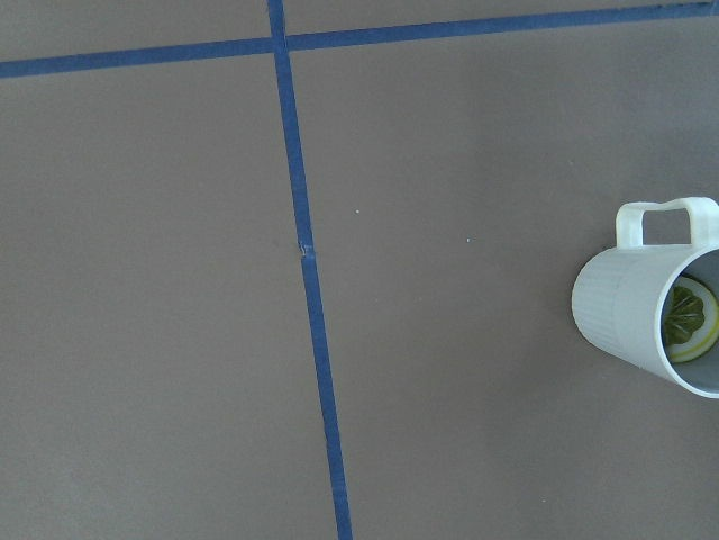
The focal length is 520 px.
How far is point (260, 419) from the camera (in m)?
0.349
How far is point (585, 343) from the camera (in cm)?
36.6
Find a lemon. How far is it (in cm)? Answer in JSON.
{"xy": [688, 321], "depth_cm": 32.6}
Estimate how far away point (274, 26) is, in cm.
33.0
